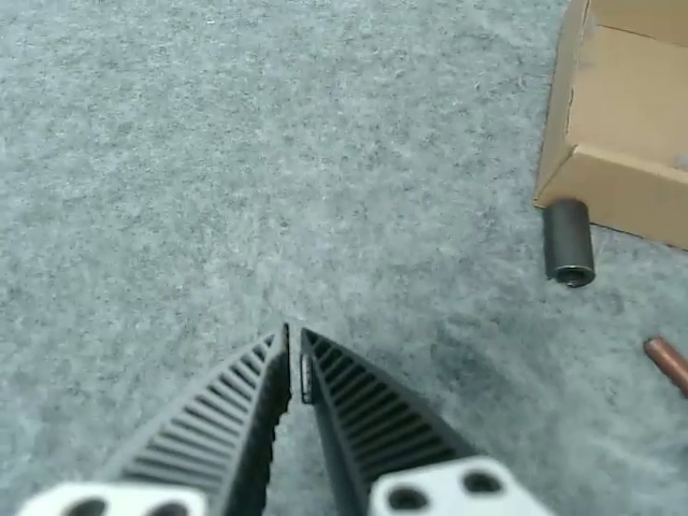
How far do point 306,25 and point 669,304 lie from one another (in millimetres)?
218

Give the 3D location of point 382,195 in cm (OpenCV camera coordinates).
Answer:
(1.8, -2.9, 21.5)

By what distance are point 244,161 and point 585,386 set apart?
0.169 m

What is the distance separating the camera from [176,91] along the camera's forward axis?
0.240m

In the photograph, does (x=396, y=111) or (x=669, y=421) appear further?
(x=396, y=111)

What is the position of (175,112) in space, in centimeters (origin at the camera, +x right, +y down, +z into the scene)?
(-8.0, -7.2, 23.5)

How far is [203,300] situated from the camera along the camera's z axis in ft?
0.633

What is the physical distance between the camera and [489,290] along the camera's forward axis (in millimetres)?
199

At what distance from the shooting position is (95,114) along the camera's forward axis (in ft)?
0.768

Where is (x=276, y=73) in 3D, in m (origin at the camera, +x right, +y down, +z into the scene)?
(-0.032, -0.094, 0.245)

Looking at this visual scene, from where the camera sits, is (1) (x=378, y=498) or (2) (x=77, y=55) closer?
(1) (x=378, y=498)

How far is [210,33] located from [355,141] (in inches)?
4.04

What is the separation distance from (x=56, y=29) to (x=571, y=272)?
28.5cm

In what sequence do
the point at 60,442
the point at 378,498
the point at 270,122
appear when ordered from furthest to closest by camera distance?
the point at 270,122 > the point at 60,442 > the point at 378,498

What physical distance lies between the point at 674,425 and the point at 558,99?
0.485 feet

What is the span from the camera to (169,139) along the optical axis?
0.228 meters

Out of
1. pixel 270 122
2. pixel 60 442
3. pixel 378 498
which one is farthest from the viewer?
pixel 270 122

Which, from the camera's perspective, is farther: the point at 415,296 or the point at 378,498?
the point at 415,296

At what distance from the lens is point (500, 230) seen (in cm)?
21.3

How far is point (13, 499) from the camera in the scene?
0.536 ft

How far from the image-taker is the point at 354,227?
0.207 meters

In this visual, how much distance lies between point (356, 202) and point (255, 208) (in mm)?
44

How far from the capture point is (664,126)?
251 millimetres
